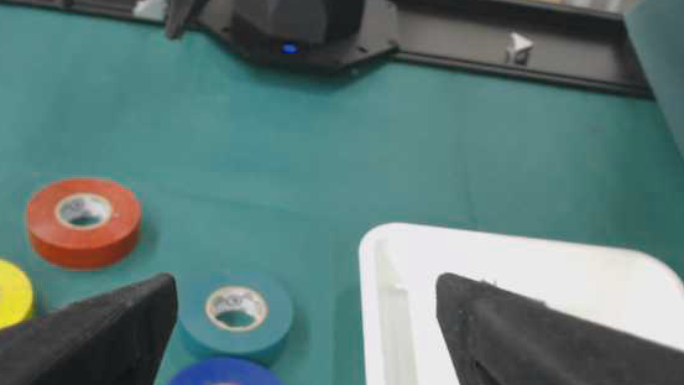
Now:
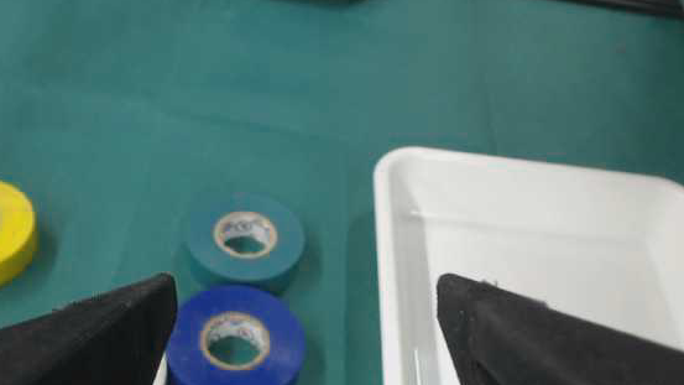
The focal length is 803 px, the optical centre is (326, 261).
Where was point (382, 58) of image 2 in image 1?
[367, 139]
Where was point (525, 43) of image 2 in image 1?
[502, 124]
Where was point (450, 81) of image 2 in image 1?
[432, 160]
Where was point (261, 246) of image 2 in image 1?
[251, 320]
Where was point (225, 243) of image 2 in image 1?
[216, 317]
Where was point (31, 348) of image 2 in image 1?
on the gripper
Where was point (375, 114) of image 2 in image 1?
[360, 192]
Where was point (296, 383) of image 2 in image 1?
out of view
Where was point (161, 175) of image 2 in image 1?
[154, 251]
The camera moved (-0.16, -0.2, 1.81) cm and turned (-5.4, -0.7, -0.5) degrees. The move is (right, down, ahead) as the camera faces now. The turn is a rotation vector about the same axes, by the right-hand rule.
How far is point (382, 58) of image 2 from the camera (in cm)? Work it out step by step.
In image 1: (367, 139)
Lens distortion: small
Without the rotation = (367, 139) rotated by (5.4, 0.7, 0.5) degrees = (379, 61)
Shift in x = 379 − 382 = -3 px, too small to triangulate
Depth ≈ 64.5 cm
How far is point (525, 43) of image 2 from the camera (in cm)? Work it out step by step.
In image 1: (502, 124)
Lens distortion: small
Without the rotation = (502, 124) rotated by (5.4, 0.7, 0.5) degrees = (518, 46)
Shift in x = 518 − 525 = -7 px, too small to triangulate
Depth ≈ 69.8 cm
